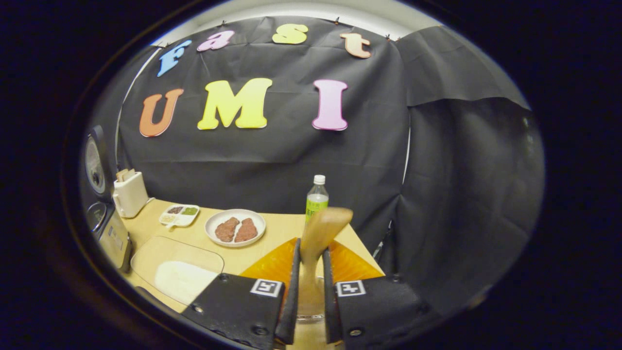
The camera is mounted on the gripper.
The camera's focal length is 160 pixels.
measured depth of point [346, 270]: 8 centimeters
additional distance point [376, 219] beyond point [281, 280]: 77 centimeters
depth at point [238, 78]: 57 centimeters
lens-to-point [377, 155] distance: 74 centimeters
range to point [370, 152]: 74 centimeters
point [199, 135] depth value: 59 centimeters
